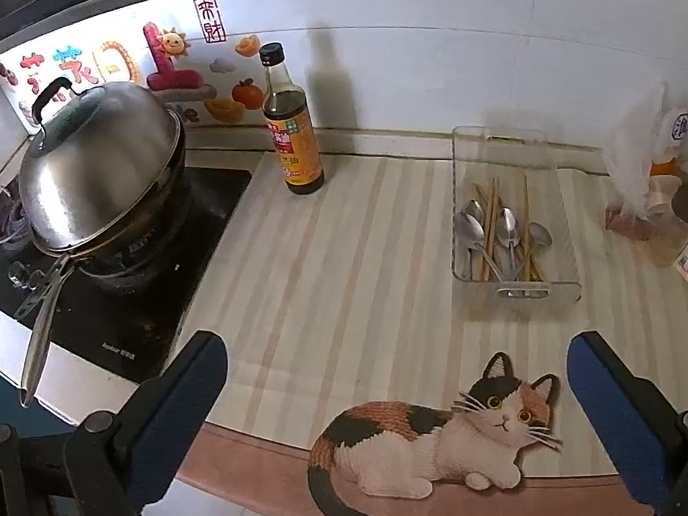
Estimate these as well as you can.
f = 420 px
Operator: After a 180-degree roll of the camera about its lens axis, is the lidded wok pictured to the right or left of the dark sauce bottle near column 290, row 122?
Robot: Right
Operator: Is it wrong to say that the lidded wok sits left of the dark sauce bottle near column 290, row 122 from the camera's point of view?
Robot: No
